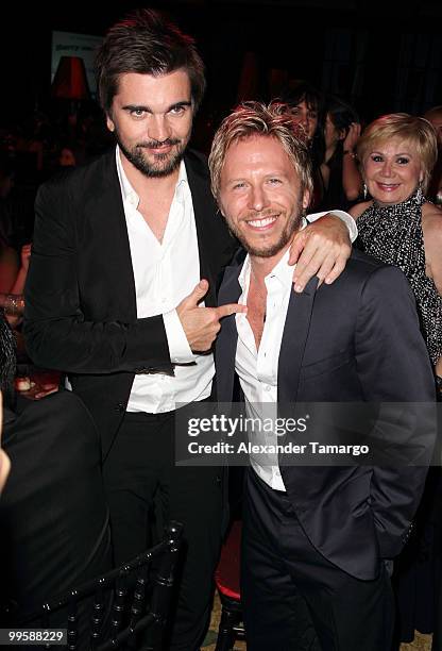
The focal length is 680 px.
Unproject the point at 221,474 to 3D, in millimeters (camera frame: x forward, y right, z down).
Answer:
(2234, 2, 491)

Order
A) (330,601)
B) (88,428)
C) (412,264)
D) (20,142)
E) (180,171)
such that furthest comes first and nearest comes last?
1. (20,142)
2. (412,264)
3. (180,171)
4. (330,601)
5. (88,428)

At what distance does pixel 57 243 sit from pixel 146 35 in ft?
2.17

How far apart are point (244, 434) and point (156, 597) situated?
0.75 metres

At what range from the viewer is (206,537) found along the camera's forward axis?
226 cm

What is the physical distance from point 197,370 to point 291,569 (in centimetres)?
66

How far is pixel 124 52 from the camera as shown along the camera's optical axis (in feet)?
6.49

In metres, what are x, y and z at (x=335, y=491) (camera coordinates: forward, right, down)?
(1.78, 0.30, 0.44)

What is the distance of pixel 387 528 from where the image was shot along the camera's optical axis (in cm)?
174

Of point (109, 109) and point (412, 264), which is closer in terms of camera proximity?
point (109, 109)

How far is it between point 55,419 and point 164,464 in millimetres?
792

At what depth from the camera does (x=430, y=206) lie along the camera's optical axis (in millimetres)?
2756

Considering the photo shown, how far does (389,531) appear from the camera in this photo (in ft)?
5.71

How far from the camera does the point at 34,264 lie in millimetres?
2049

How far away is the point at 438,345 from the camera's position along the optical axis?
2.67m

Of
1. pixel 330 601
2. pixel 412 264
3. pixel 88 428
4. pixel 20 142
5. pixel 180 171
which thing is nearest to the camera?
pixel 88 428

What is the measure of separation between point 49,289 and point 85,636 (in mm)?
1001

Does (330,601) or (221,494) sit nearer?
(330,601)

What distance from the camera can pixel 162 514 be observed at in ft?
7.68

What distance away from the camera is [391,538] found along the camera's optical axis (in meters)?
1.75

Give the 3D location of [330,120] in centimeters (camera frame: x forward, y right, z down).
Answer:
(436, 70, -131)

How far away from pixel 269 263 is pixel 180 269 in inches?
13.1

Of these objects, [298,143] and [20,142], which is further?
[20,142]
